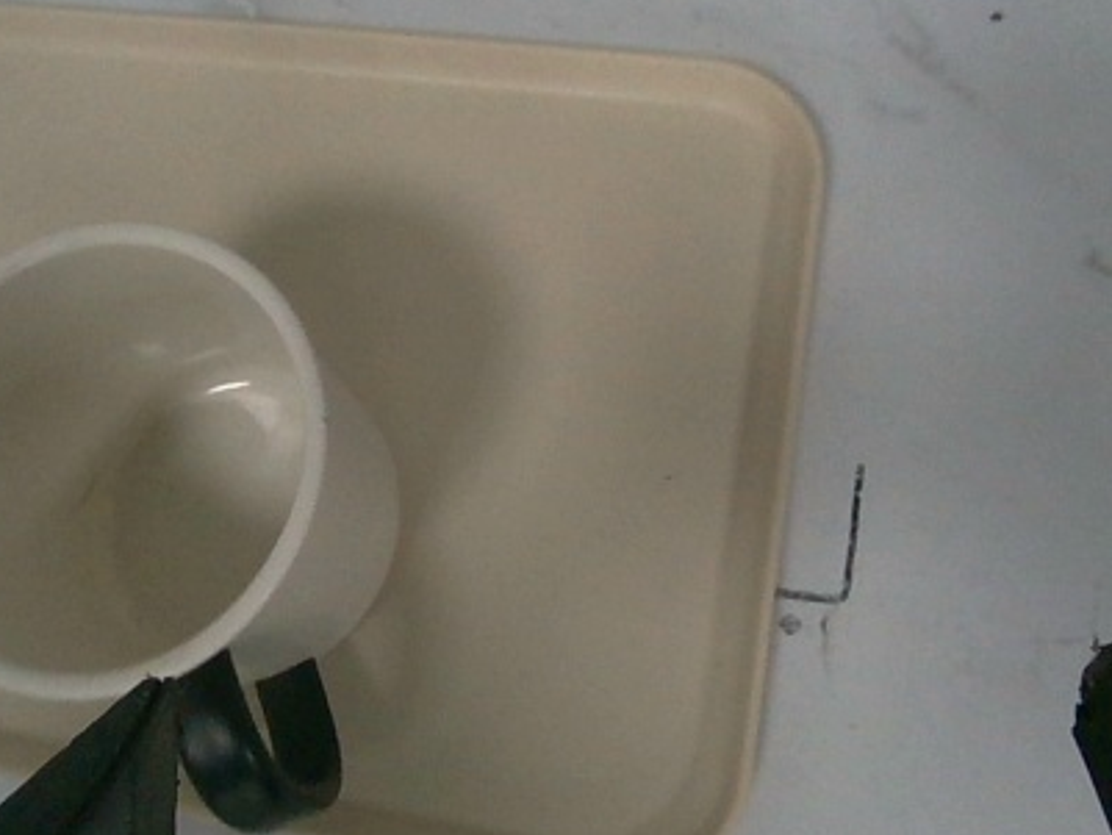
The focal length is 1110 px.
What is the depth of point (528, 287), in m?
0.306
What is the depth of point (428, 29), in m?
0.330
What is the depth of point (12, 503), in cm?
25.9
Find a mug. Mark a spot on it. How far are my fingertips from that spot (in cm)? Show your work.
Where the fingertips would meet: at (581, 686), depth: about 10.0 cm
Mug: at (126, 486), depth: about 30.3 cm
Forward = object depth - fingertip depth = 30.3 - 10.0 = 20.3 cm
Right of the fingertips: about -10.9 cm
Down from the fingertips: about -0.9 cm
Total distance = sqrt(forward^2 + right^2 + down^2) = sqrt(20.3^2 + (-10.9)^2 + (-0.9)^2) = 23.1 cm
